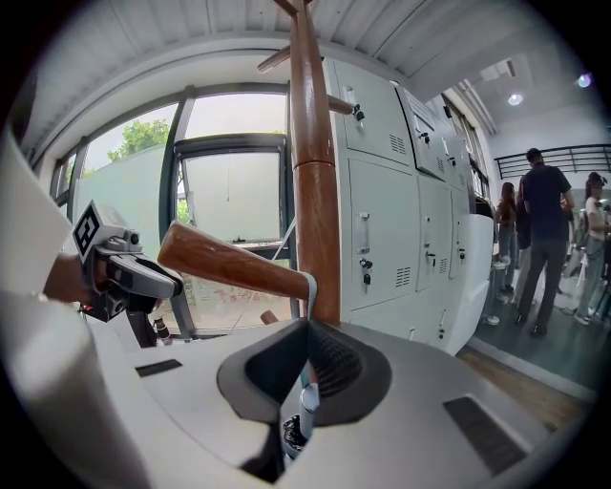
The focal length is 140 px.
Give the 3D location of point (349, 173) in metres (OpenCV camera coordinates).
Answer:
(0.113, -0.191, 0.351)

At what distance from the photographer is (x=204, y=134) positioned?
0.890 m

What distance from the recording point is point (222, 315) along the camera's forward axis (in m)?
1.081

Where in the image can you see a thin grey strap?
[310,292]

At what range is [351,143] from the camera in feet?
1.136

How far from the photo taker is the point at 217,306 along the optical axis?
41.46 inches

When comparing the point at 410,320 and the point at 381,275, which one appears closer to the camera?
the point at 381,275

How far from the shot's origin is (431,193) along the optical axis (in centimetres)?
45.0

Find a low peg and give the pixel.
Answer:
[229,265]

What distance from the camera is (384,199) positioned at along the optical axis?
38.4cm

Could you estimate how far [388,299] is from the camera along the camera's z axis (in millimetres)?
422

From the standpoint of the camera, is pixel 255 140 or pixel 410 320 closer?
pixel 410 320

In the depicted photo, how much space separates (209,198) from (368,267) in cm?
129.7

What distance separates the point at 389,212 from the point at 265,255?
2.930 ft

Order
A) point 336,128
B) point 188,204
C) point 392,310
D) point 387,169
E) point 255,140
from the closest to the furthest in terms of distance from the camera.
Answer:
point 336,128 < point 387,169 < point 392,310 < point 255,140 < point 188,204

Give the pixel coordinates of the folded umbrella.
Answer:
(306, 406)

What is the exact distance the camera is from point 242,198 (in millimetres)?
1138

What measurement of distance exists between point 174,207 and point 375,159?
1263 mm

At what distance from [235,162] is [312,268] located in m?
1.265

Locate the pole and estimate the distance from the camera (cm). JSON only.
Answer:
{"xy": [310, 172], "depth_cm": 10.7}

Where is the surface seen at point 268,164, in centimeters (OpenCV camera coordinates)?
(-31.7, -66.8, 108.0)
